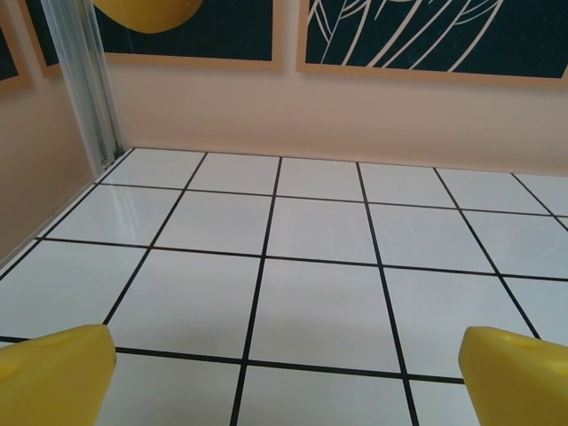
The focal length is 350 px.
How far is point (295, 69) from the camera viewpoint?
1.444 feet

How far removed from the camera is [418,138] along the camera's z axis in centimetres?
47.3

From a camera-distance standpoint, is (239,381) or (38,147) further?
(38,147)

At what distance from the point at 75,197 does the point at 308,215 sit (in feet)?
0.81

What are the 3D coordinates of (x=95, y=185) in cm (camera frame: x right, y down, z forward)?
(-21.0, -3.3, 39.2)

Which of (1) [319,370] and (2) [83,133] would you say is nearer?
(1) [319,370]

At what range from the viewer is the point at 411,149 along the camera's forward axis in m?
0.48

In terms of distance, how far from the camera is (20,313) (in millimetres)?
244

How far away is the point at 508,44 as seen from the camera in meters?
0.40

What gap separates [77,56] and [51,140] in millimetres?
110

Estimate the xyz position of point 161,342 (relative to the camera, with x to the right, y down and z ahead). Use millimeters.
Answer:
(-80, 83, 229)

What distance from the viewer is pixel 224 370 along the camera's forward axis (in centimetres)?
21.5

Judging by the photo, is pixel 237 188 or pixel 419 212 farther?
pixel 237 188

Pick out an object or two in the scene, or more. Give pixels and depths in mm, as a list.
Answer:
- walls (293, 116): 473 mm

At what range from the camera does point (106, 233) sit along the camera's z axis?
32.1 centimetres

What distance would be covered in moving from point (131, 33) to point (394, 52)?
1.065ft

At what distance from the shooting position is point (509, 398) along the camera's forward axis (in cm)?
7.2

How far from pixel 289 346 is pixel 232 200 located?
0.19 metres
